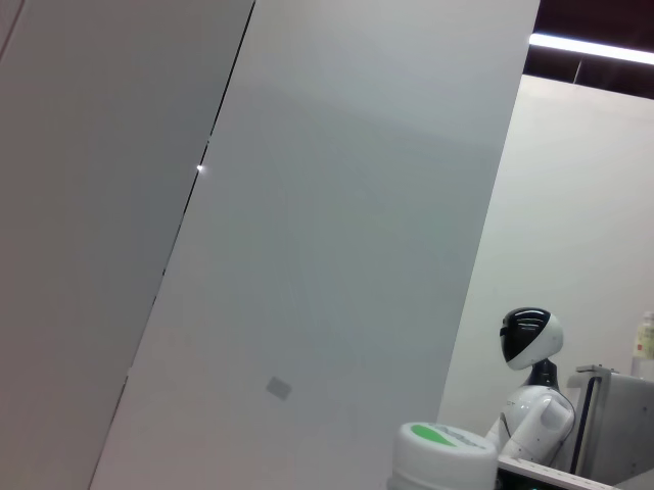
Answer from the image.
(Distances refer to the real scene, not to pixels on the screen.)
- Find the distance between pixel 26,173 and pixel 577,311. No need to be exact.
- It's about 269 centimeters.
- Estimate depth: pixel 26,173. No need to be exact.
- About 54 centimeters.
- Compare the depth of pixel 332,126 and pixel 628,35. Which is farther?
- Pixel 628,35 is the farther one.
- depth from camera for pixel 577,311
No need to be exact.
- That's 280 centimeters.
- For this image, determine the depth of pixel 209,413. No need to be exact.
- About 81 centimeters from the camera.
